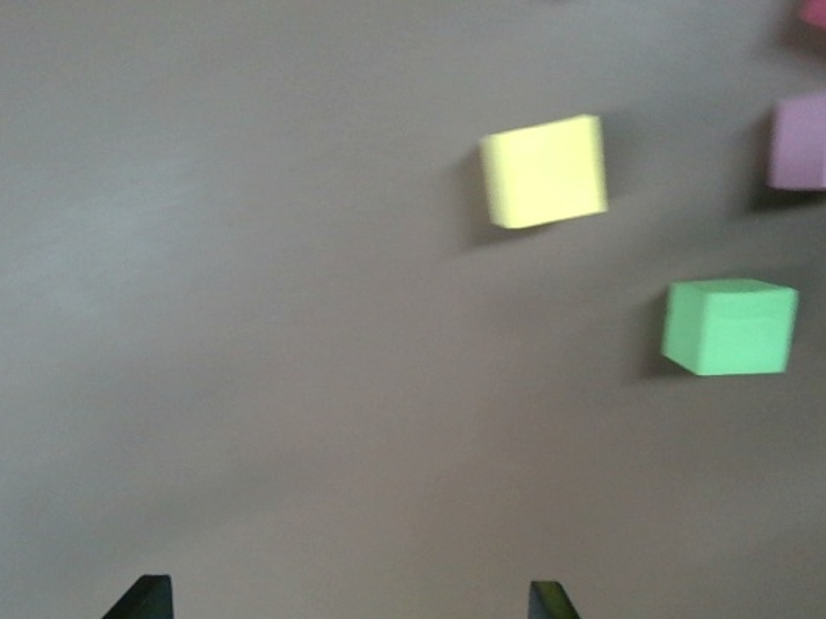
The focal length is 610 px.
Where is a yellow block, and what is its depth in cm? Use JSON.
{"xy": [542, 171], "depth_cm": 38.2}
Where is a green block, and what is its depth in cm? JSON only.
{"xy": [729, 325], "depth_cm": 41.7}
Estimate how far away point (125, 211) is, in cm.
45.7
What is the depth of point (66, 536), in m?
0.556
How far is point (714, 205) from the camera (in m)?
0.449
